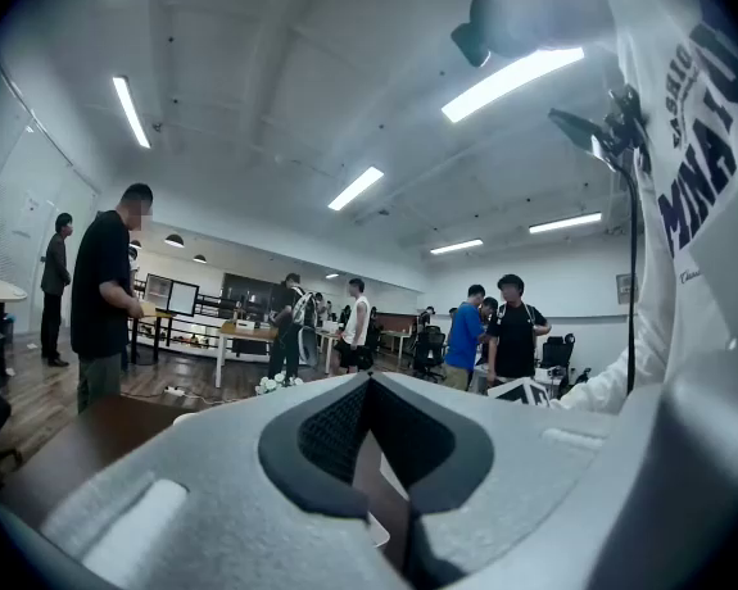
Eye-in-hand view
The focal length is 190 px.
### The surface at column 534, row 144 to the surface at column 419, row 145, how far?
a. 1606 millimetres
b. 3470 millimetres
a

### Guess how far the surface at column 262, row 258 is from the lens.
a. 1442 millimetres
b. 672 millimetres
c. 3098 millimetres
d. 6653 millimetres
d

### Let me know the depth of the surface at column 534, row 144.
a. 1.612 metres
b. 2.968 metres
a

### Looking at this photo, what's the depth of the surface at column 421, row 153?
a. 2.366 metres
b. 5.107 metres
a

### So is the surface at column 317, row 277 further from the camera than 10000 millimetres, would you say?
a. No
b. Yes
a

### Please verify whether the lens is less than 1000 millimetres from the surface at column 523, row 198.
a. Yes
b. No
b

